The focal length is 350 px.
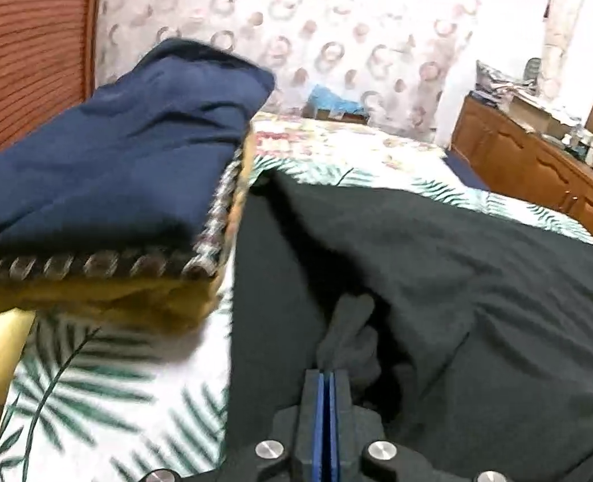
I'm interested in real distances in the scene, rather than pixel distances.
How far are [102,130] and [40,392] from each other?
0.608 ft

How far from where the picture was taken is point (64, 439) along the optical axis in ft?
0.418

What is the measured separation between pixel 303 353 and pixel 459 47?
7.573 ft

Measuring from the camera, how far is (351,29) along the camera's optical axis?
1.782 m

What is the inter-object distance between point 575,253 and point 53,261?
1.624 ft

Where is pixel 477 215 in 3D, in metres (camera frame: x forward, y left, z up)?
(0.349, -0.194, 0.033)

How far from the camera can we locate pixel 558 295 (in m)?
0.253

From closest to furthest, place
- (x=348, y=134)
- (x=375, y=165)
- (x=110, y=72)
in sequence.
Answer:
(x=375, y=165), (x=348, y=134), (x=110, y=72)

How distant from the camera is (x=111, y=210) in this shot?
15.2 centimetres

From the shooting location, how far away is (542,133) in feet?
4.794

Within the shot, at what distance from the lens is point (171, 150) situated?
212 mm

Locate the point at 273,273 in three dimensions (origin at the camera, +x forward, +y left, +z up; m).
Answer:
(0.239, 0.016, -0.022)

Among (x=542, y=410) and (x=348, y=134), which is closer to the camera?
(x=542, y=410)

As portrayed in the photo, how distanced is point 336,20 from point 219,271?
80.46 inches

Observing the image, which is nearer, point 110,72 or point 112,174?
point 112,174

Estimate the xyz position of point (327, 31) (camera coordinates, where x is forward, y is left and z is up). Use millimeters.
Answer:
(1788, -143, 1218)

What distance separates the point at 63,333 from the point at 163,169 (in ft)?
0.376

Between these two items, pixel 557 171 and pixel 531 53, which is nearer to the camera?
pixel 557 171

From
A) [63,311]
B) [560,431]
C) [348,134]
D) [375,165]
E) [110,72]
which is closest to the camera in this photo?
[560,431]

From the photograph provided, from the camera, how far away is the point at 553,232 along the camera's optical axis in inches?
14.77

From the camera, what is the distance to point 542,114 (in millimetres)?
1450

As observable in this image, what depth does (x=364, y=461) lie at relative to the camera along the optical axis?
0.224 feet

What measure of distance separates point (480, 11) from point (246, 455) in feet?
8.275
